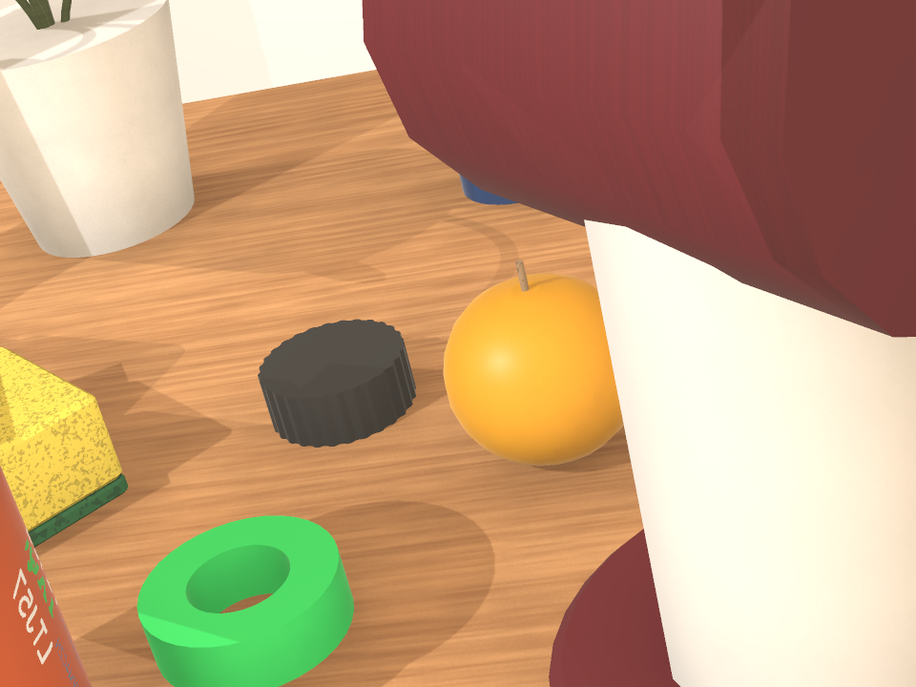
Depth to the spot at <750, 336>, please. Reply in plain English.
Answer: I'd say 0.317 metres.
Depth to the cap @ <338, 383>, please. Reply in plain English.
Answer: I'd say 0.583 metres.
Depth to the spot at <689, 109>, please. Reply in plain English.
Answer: I'd say 0.269 metres.
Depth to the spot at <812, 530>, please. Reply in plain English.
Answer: I'd say 0.337 metres.
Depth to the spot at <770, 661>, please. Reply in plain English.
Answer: I'd say 0.358 metres.
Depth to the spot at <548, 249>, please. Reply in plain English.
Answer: I'd say 0.684 metres.
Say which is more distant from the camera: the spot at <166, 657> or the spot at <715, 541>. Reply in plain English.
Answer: I'd go with the spot at <166, 657>.
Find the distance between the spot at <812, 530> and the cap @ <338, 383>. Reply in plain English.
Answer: 0.272 metres or so.
